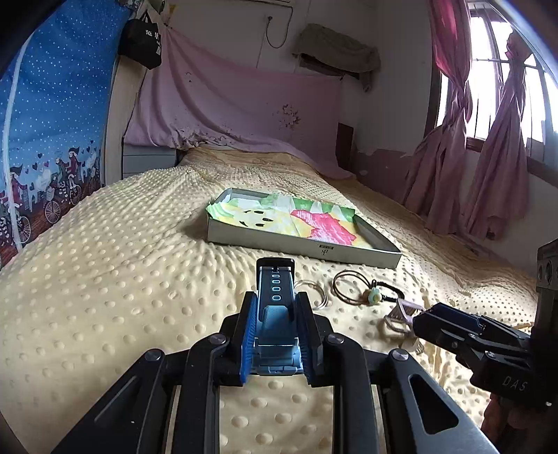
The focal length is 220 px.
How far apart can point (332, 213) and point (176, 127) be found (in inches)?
48.45

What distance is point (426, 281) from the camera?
1.105ft

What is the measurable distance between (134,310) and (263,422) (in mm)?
144

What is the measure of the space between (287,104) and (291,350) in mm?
1892

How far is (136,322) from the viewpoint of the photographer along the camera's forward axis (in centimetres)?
15.0

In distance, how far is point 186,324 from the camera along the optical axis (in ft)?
0.568

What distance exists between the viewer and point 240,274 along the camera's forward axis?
25.0 centimetres

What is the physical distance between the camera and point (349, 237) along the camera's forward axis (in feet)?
1.518

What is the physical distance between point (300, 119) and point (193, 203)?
5.148 feet

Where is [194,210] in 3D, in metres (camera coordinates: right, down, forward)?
(-0.163, -0.066, 0.407)

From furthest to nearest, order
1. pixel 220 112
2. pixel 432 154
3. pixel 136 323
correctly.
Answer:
pixel 220 112
pixel 432 154
pixel 136 323

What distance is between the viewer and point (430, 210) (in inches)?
34.05

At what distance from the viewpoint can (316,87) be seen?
1.531 metres

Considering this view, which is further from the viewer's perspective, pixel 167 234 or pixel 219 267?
pixel 167 234

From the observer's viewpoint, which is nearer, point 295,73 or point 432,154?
point 432,154

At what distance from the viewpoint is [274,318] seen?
11.1 cm

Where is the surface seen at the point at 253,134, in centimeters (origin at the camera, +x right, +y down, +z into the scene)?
(-16.9, -80.9, 145.5)

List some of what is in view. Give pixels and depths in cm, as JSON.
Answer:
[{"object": "light blue smartwatch", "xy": [276, 344], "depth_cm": 10.3}, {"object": "dotted yellow bedspread", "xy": [105, 279], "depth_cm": 17.2}, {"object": "pink sheet", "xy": [226, 101], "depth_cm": 139.4}]
